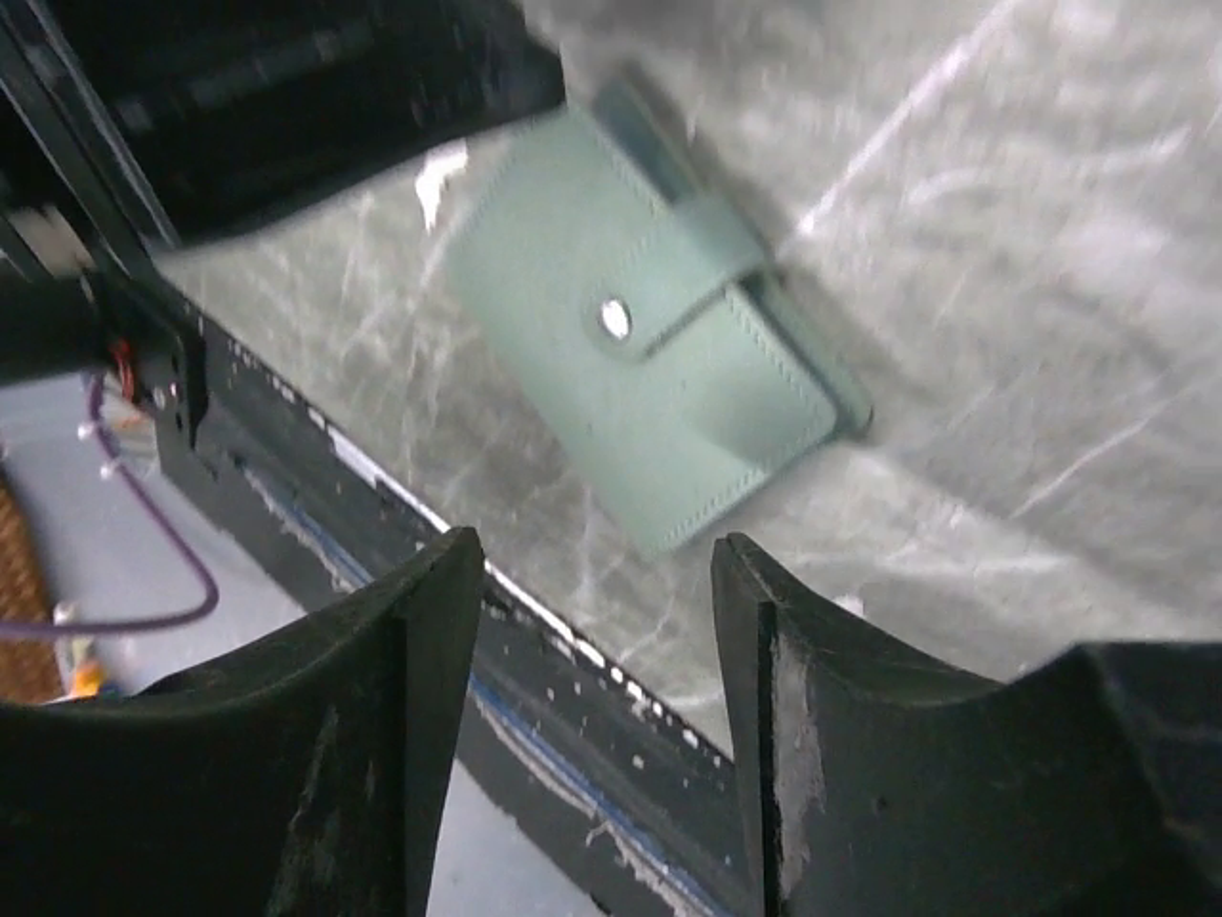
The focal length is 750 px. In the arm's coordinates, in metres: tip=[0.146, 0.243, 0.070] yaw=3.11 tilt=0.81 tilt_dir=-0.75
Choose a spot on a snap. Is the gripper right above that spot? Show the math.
Snap: pixel (615, 318)
Spot straight below the gripper: (723, 470)
Gap right in the picture ≈ -0.030 m
Gap up in the picture ≈ 0.033 m
Picture right, in the arm's axes = (cos(yaw), sin(yaw)) = (cos(3.11), sin(3.11)) = (-1.000, 0.032)
Picture up, in the arm's axes = (-sin(yaw), cos(yaw)) = (-0.032, -1.000)
Move = gap right · picture right + gap up · picture up = -0.030 · (-1.000, 0.032) + 0.033 · (-0.032, -1.000) = (0.029, -0.034) m
Goal = tip + move = (0.146, 0.243) + (0.029, -0.034) = (0.175, 0.209) m
Length of the move = √(0.029² + (-0.034)²) = 0.045 m
Lined up (within 0.02 m)? 0.045 ≥ 0.02, so no
